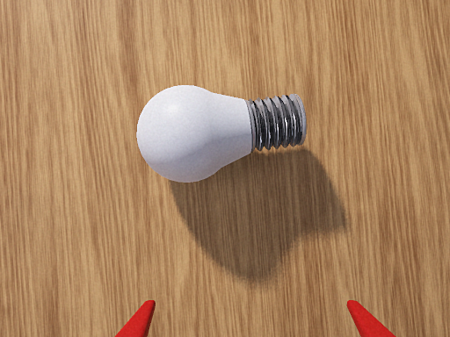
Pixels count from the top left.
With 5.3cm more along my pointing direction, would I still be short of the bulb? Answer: No.
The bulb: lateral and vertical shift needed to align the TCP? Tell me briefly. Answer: You'd go 1cm left and 6cm up.
